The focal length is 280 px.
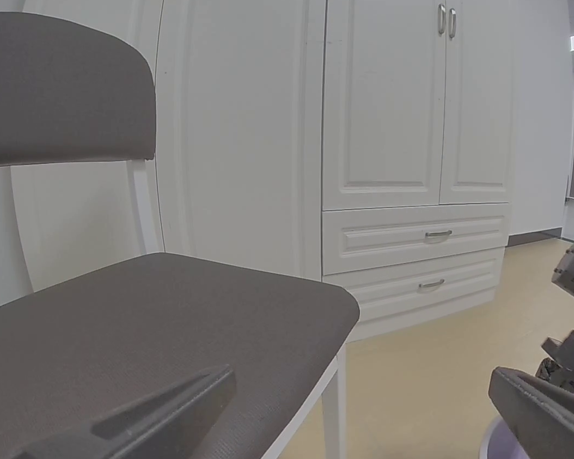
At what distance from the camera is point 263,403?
0.159m

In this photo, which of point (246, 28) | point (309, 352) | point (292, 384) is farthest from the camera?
point (246, 28)

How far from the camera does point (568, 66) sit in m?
1.397

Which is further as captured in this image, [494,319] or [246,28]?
[494,319]

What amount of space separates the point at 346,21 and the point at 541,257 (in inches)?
74.29

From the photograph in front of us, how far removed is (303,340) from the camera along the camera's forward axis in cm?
22.1

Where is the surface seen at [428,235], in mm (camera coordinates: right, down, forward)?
(448, 19, 821)

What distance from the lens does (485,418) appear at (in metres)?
0.475

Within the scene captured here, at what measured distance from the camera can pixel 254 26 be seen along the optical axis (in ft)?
1.981

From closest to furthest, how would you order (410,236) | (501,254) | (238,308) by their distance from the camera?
(238,308) → (410,236) → (501,254)

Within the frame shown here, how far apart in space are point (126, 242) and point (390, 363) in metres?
0.787

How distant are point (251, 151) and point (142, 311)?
0.488 metres

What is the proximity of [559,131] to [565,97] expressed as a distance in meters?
0.329

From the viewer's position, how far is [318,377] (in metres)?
0.207

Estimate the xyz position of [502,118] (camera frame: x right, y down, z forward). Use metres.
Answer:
(0.762, -0.421, 0.786)

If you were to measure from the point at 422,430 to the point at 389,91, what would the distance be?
2.875 ft

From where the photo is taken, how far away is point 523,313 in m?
0.848

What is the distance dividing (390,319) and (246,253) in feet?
1.770

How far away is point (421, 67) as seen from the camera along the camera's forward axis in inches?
27.40

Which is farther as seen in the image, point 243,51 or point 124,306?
point 243,51

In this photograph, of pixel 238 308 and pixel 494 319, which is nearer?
pixel 238 308

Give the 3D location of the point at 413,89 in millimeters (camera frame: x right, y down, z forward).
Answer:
(346, -414, 708)

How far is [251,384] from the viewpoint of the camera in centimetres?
17.5
